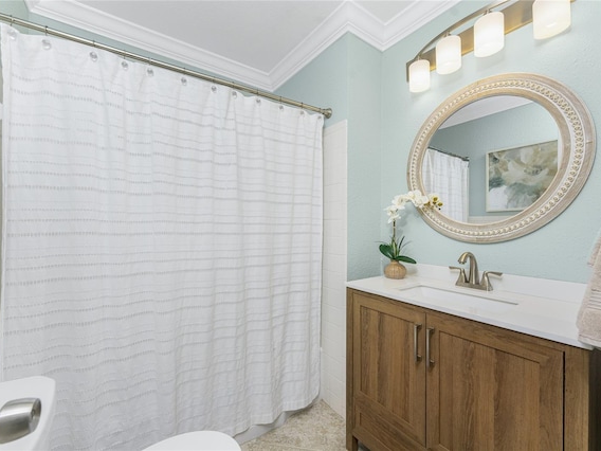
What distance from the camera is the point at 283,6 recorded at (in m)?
1.68

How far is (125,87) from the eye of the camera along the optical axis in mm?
1335

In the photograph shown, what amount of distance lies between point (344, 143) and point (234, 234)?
89 cm

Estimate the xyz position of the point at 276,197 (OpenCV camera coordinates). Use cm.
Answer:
(-14, -17, 174)

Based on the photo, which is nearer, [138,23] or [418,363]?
[418,363]

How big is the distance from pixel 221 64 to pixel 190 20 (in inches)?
16.9

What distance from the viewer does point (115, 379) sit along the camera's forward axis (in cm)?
132

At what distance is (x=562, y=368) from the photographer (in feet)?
2.50

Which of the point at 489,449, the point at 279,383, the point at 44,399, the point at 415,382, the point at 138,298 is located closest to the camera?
the point at 44,399

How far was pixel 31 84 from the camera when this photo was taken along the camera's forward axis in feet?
3.81

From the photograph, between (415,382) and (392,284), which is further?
(392,284)

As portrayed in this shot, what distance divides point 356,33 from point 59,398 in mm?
2428

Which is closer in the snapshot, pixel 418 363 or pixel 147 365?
pixel 418 363

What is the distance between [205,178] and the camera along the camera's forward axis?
4.94 feet

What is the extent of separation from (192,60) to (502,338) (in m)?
2.56

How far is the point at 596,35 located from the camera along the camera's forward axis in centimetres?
105

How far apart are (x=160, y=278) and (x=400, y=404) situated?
50.0 inches

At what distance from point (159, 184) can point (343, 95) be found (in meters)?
1.21

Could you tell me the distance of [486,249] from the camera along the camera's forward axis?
1343 mm

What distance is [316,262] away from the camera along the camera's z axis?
6.12ft

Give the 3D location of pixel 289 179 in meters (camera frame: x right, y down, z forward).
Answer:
(-0.07, -0.29, 1.77)

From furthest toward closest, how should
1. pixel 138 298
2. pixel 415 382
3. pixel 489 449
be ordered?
pixel 138 298 → pixel 415 382 → pixel 489 449

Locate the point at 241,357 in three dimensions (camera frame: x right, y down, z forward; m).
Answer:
(-0.33, 0.75, 1.60)
